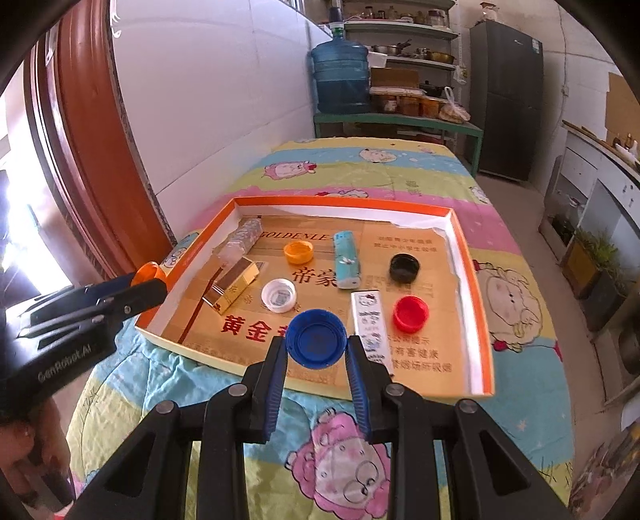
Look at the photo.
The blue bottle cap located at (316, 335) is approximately 3.1 centimetres in width.
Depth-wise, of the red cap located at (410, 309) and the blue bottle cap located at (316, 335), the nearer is the blue bottle cap.
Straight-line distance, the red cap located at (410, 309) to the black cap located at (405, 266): 4.9 centimetres.
